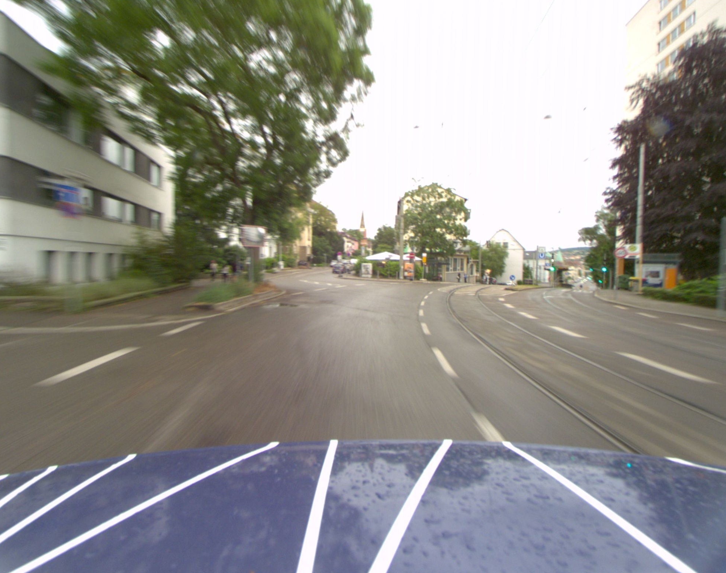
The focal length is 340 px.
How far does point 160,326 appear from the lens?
26.8ft

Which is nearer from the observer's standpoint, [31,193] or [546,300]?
[31,193]

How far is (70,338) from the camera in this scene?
21.9ft

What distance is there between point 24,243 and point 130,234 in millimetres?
7953

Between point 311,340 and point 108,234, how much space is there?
15.7 m

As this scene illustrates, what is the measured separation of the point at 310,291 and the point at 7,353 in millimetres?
13594

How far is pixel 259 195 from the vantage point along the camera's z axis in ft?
46.3

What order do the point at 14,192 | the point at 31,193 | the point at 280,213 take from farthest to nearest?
the point at 280,213
the point at 31,193
the point at 14,192

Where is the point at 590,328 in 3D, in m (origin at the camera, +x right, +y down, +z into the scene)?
(6.50, 1.18, 10.46)

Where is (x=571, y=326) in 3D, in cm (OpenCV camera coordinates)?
(600, 114, 1045)

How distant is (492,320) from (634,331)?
3.66 meters

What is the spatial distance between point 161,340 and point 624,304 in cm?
2059

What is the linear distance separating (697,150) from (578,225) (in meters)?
58.2

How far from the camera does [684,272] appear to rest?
28.2m

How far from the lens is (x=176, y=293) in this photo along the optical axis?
15.7 metres

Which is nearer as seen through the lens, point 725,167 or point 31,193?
point 31,193

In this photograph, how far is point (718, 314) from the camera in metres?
15.9

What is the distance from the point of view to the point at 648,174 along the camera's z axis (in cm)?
3042

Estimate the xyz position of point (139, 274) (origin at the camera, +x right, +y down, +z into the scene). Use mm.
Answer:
(-10523, -559, 14872)

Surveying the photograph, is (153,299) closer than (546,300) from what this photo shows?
Yes

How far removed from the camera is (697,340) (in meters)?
9.45

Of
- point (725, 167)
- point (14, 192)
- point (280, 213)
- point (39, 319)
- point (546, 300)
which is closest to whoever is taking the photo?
point (39, 319)

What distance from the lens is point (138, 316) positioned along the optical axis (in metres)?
9.39
